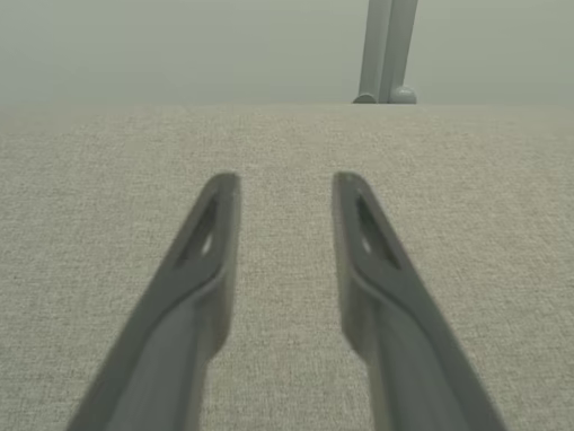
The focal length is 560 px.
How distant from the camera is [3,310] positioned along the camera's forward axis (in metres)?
0.268

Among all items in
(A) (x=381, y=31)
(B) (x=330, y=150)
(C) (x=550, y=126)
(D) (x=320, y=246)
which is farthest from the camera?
(A) (x=381, y=31)

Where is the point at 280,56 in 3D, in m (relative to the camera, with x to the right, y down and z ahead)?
(-0.009, -0.221, 0.747)

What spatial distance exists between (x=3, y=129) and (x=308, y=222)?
0.854 feet

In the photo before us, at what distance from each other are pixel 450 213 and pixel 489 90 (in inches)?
21.80

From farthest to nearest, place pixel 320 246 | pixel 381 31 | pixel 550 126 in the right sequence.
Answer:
pixel 381 31 > pixel 550 126 > pixel 320 246

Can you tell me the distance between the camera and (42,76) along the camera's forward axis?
73.4cm

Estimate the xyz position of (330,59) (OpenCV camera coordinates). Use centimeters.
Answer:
(6.3, -22.0, 75.7)

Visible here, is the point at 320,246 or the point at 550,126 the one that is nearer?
the point at 320,246

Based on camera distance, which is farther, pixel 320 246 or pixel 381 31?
pixel 381 31

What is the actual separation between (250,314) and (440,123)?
10.19 inches

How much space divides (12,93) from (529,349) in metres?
0.723

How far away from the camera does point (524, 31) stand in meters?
0.766

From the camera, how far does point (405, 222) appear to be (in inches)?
13.01

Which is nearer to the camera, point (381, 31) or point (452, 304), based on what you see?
point (452, 304)

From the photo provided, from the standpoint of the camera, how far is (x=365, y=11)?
718mm

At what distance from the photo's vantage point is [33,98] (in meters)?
0.750

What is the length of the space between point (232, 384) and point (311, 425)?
3.7cm

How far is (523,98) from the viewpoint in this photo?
0.833 meters

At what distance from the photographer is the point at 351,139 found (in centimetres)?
41.6

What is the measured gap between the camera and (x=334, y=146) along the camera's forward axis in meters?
0.404

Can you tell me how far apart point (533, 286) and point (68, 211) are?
266 mm

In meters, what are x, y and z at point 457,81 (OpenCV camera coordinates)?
(0.254, -0.200, 0.809)
